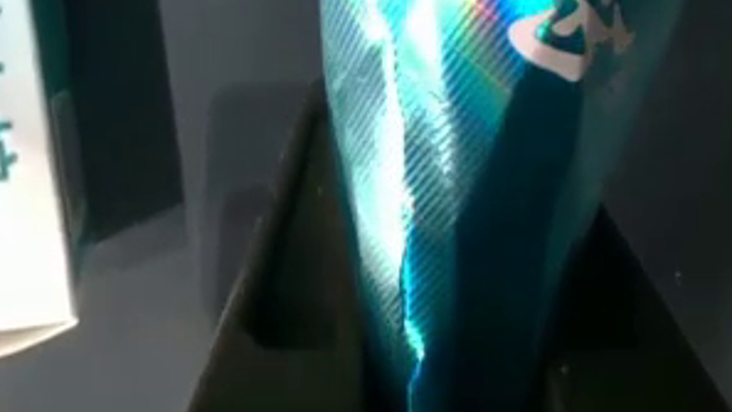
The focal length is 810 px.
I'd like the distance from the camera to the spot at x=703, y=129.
8.2 inches

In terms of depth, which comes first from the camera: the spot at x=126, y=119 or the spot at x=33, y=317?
The spot at x=33, y=317

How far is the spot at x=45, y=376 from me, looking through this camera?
6.9 inches

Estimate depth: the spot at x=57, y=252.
4.8 inches

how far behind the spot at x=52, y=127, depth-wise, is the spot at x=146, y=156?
2.1 inches

